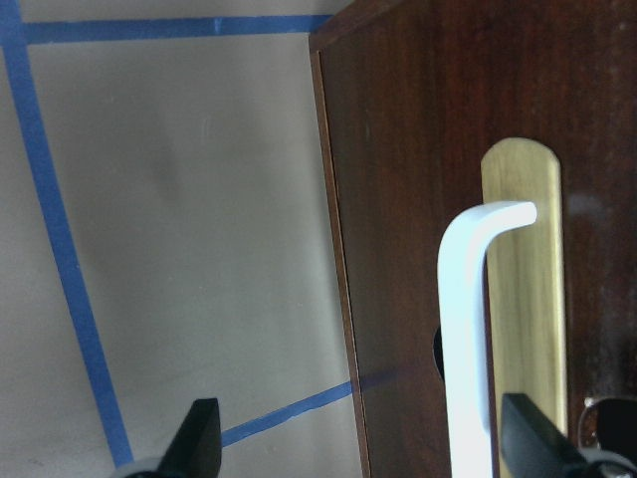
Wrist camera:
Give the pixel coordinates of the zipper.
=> I don't see the zipper anywhere in the frame.
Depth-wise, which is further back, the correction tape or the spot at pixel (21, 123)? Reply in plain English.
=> I don't see the correction tape anywhere in the frame.
